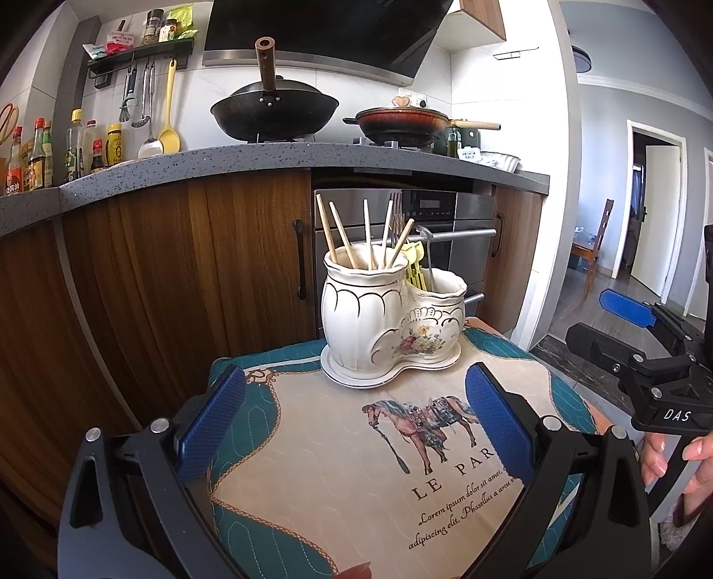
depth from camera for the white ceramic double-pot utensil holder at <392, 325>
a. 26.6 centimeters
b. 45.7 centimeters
a
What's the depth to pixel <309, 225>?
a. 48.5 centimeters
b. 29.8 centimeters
a
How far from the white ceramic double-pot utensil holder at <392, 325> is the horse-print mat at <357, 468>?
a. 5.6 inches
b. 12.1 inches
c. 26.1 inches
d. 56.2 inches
a
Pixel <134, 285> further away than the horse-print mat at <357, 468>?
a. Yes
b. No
a
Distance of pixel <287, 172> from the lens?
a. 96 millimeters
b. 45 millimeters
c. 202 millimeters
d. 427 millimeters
d
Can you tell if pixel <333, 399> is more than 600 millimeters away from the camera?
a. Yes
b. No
b
